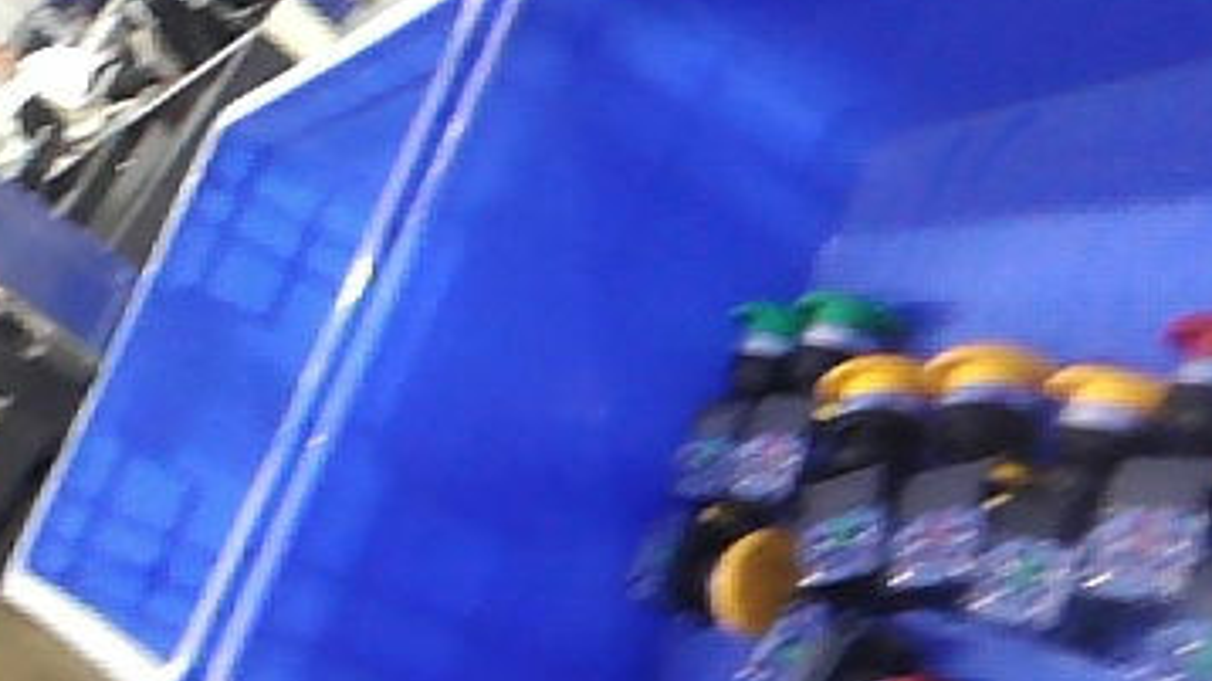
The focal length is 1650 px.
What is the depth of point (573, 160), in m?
0.627
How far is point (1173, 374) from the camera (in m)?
0.463
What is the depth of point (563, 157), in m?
0.626
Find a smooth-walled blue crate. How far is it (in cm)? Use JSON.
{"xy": [221, 357], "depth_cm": 102.9}
